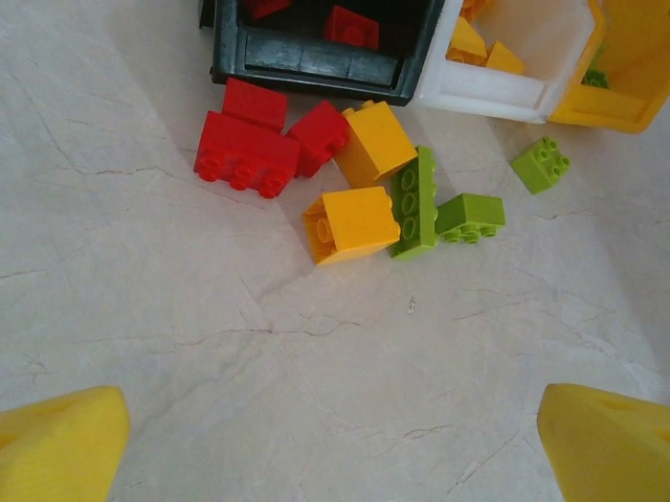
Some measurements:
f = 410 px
Report the depth value at the black bin at (314, 65). Answer in centimetres. No need to be exact. Just the number.

23

For this image, determine the depth of the white bin at (487, 99). Answer in centimetres. No need to be exact. Just the number.

27

How far do you reckon the black bin at (314, 65) is from the white bin at (487, 99), in centimetres? No need to be exact. Just the number.

12

In this picture, how far from the camera is point (193, 190), in centimetres? No need to be exact. Just the number.

22

Are the camera and point (635, 349) separated by more than 46 cm?

No

